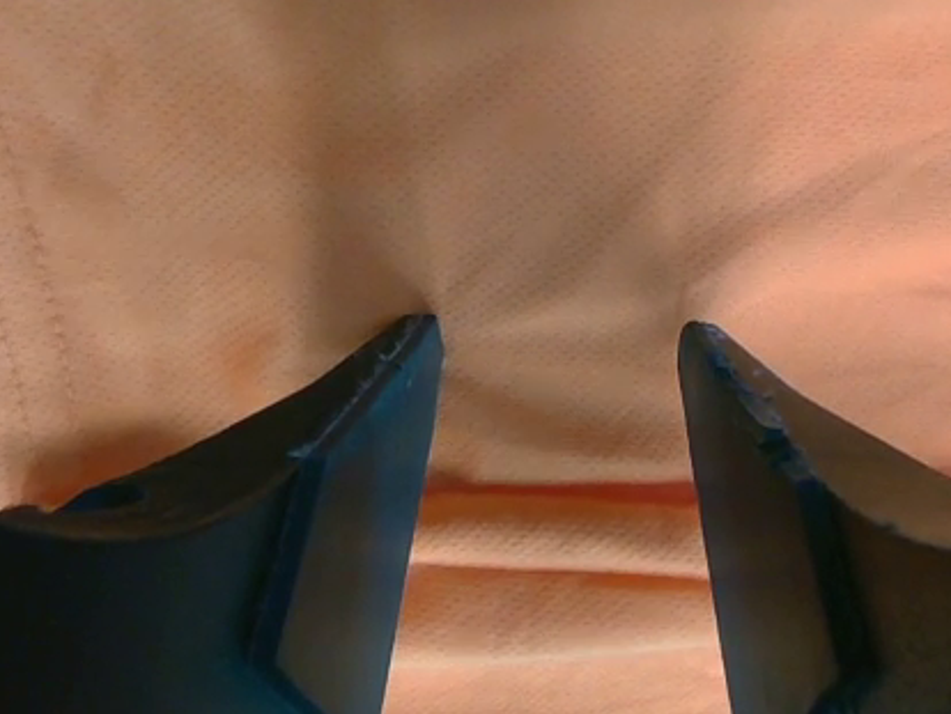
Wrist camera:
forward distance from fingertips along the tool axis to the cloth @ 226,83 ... 0.5 in.
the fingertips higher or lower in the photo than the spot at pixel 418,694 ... Higher.
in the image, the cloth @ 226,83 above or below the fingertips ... Above.
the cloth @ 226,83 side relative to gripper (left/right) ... Left.
